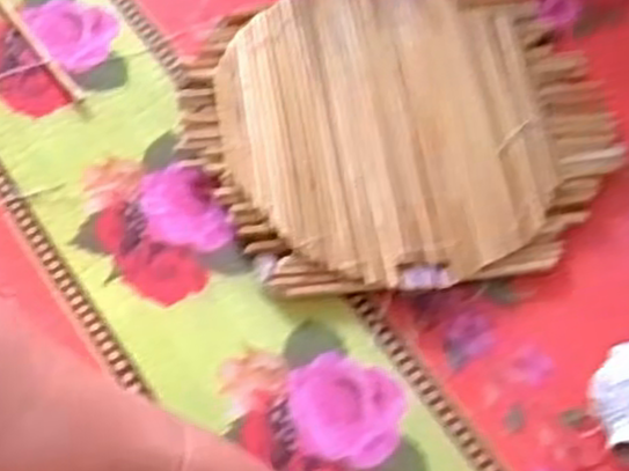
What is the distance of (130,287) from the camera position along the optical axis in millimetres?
774

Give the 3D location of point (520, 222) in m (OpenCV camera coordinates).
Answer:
(0.181, -0.014, 0.861)

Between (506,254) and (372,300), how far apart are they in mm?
130

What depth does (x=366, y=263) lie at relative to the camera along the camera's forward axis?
0.818m

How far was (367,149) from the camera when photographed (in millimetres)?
862

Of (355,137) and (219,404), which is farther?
(355,137)

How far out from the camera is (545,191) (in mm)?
875

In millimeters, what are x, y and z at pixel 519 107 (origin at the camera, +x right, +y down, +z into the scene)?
(193, -127, 914)

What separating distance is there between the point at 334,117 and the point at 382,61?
87mm

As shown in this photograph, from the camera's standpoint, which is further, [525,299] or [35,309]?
[525,299]

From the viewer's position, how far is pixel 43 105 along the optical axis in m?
0.840

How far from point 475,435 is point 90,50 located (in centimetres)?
50.7

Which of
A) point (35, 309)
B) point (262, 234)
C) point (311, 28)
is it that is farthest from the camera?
point (311, 28)

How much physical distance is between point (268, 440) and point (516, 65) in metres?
0.448

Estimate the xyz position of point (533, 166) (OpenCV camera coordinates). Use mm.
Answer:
(198, -67, 885)

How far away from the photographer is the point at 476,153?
886mm

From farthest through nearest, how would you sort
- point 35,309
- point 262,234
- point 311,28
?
point 311,28 → point 262,234 → point 35,309

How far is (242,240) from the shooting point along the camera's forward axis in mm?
817

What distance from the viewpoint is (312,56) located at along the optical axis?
2.940 feet

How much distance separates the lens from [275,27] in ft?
2.947

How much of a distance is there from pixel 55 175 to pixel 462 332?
1.291 feet

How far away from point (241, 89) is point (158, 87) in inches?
3.35

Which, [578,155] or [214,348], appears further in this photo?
[578,155]
